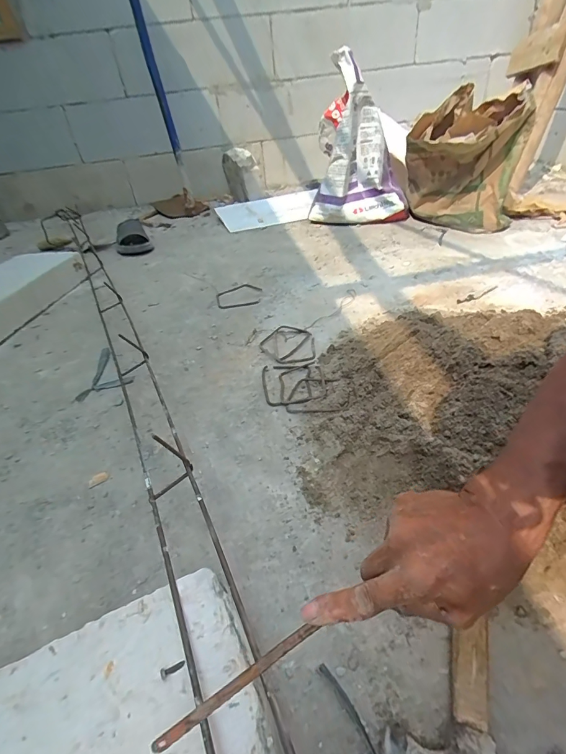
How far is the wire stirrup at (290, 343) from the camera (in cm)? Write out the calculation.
Endpoints: (258, 345), (315, 345)
Physical size ≈ 10.9 cm
Size in pixels = 315 - 258 = 57 px
Focal length ≈ 380 px
Depth = focal length * physical size / size in pixels = 380 * 10.9 / 57 = 72.7 cm
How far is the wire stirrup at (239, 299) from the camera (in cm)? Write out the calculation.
Endpoints: (216, 300), (262, 291)
Physical size ≈ 11.3 cm
Size in pixels = sqrt((262 - 216)^2 + (300 - 291)^2) = 47 px
Depth = focal length * physical size / size in pixels = 380 * 11.3 / 47 = 91.4 cm
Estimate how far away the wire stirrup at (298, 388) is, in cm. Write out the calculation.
Endpoints: (261, 386), (326, 386)
Physical size ≈ 11.0 cm
Size in pixels = 326 - 261 = 65 px
Depth = focal length * physical size / size in pixels = 380 * 11.0 / 65 = 64.3 cm
